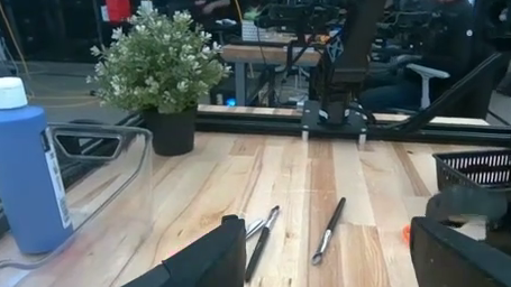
how much further does the gripper need to advance to be level with the blue bottle located at x=18, y=142
Report lengths in inches. Spell it out.
Answer: Eight inches
What's the fingertip-to-target distance if the target is the white cap located at x=5, y=94, in inches? Spell it out.
Answer: Thirteen inches
Which way should the end effector shift to line up with the blue bottle located at x=18, y=142, left or right?
Answer: Left
